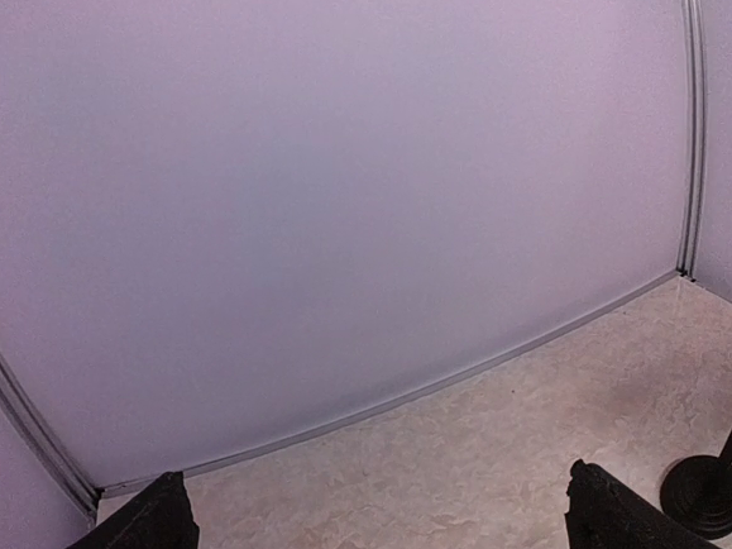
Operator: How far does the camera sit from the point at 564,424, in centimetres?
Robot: 51.8 centimetres
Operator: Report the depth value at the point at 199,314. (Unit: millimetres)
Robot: 510 millimetres
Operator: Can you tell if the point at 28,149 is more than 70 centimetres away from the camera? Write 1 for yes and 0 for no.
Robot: 0
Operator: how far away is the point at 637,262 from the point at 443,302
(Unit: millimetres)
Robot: 431 millimetres
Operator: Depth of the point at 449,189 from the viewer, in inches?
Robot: 21.9 inches
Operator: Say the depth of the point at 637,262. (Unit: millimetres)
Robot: 742 millimetres
